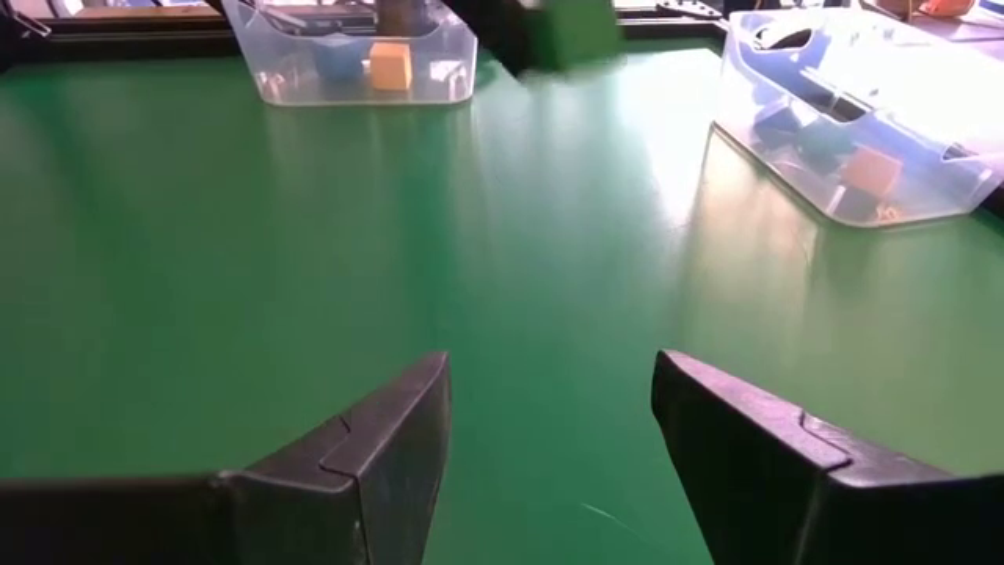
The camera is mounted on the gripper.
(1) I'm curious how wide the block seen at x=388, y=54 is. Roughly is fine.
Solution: 3 cm
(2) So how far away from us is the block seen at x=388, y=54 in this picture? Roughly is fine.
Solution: 42 cm
